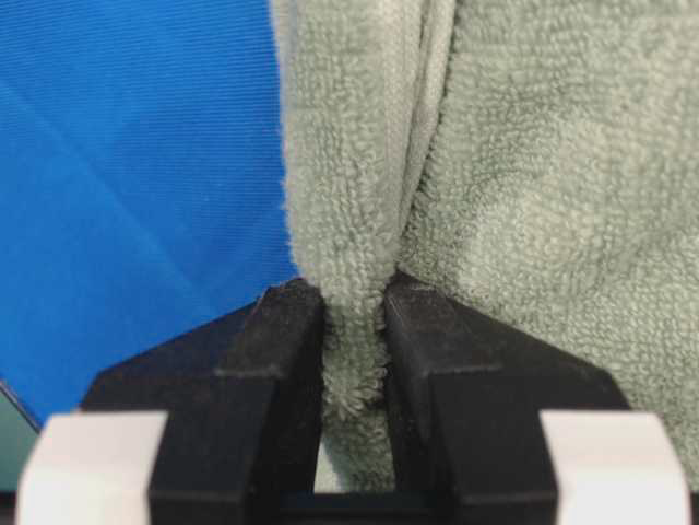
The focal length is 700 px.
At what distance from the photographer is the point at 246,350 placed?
10.1 centimetres

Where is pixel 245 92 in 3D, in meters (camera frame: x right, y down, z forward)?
(-0.028, -0.051, 0.214)

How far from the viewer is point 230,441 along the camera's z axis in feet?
0.28

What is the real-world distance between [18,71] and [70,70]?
0.03m

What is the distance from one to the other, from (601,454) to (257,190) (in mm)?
168

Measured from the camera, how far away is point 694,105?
0.418 ft

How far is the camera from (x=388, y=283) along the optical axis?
0.14 metres

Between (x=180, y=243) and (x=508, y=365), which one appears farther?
(x=180, y=243)

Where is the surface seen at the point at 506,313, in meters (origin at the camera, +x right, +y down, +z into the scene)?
(0.038, 0.012, 0.156)

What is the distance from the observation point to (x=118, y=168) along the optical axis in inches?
9.78

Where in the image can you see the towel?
(524,197)

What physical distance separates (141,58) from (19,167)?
0.263ft

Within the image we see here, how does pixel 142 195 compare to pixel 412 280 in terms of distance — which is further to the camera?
pixel 142 195

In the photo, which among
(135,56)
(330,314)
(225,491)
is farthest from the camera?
(135,56)

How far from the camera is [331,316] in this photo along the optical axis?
137mm

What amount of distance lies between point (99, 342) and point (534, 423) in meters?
0.24

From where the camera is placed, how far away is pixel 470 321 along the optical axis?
11.8cm

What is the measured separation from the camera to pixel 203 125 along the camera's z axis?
225 mm
